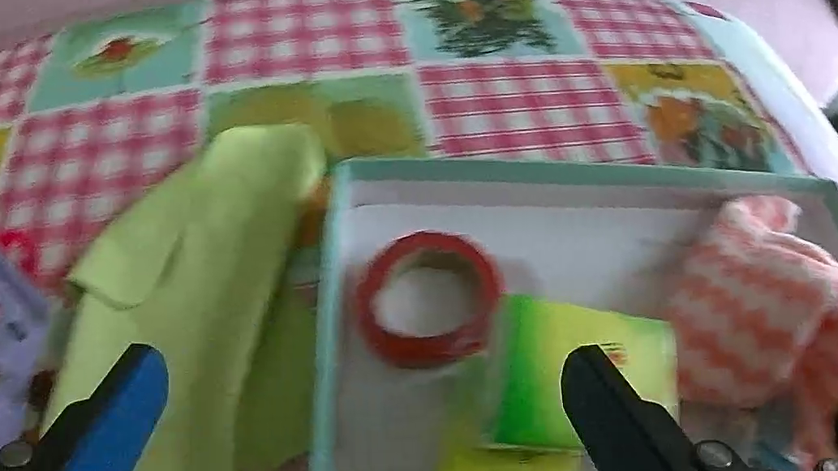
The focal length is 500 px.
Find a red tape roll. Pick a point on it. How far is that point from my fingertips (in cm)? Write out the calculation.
Where the fingertips would meet: pixel (360, 341), depth ≈ 13.1 cm
Red tape roll: pixel (446, 252), depth ≈ 19.6 cm
Forward = object depth − fingertip depth = 19.6 − 13.1 = 6.5 cm
Right of the fingertips ≈ 3.4 cm
Down from the fingertips ≈ -1.8 cm
Distance = √(forward² + right² + down²) = √(6.5² + 3.4² + (-1.8)²) = 7.6 cm
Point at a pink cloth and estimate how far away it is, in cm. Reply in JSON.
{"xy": [767, 318], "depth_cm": 12.9}
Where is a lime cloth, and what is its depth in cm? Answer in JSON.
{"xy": [185, 274], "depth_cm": 20.5}
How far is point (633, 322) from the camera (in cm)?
14.5
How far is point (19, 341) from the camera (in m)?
0.143
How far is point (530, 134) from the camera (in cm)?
25.3
